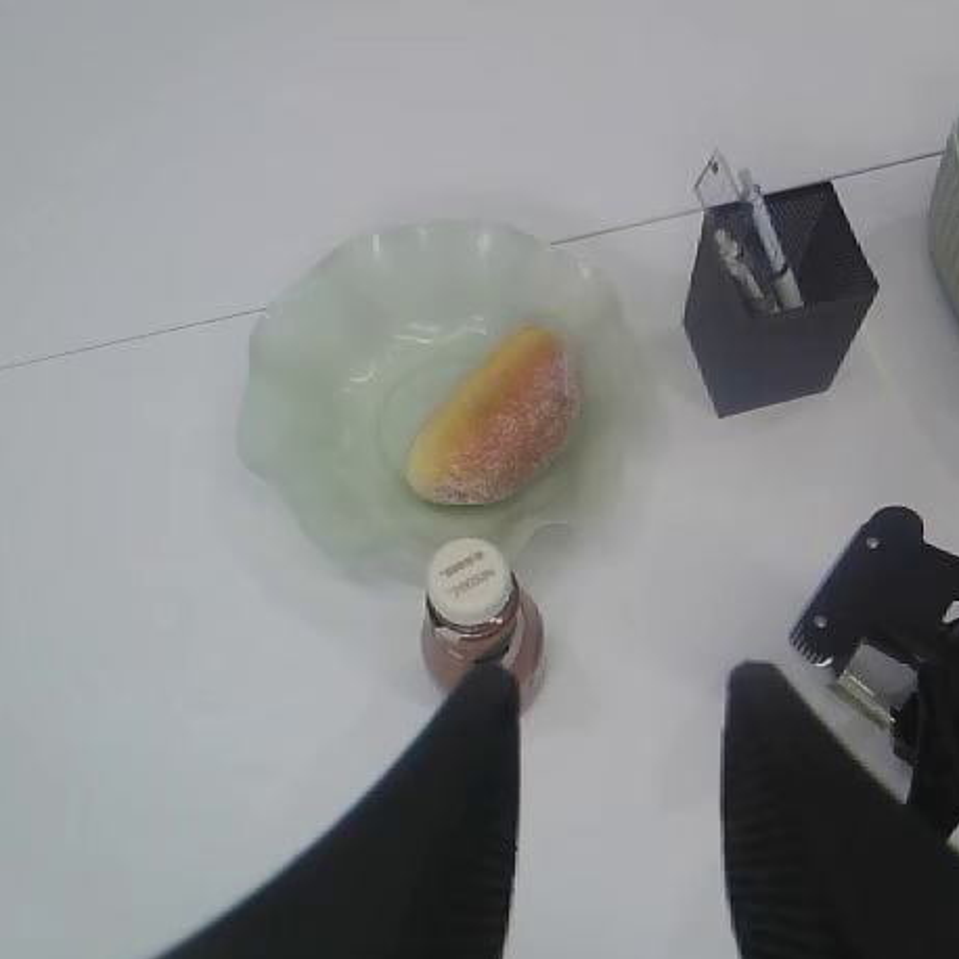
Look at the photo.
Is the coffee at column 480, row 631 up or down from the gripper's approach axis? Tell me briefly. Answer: Move down.
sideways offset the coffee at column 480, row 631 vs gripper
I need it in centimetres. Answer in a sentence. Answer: Measured sideways from the fingers, the position of the coffee at column 480, row 631 is 5.2 centimetres left.
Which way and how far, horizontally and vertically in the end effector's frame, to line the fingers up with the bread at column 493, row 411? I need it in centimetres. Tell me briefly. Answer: It's 6.3 centimetres left and 9.3 centimetres down.
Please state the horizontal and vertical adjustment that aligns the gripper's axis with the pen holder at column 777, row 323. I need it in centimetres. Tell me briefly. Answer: Move 8.3 centimetres right and 4.6 centimetres down.
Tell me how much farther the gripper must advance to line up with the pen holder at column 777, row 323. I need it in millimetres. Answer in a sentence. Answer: Moving straight along its axis, the tool tip reaches the level of the pen holder at column 777, row 323 after 413 millimetres.
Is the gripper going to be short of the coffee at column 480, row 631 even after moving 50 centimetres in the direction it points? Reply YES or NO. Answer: NO
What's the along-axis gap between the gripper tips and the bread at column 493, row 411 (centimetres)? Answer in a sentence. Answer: Projected onto the approach axis, the distance from the fingertips to the bread at column 493, row 411 comes to 41.3 centimetres.
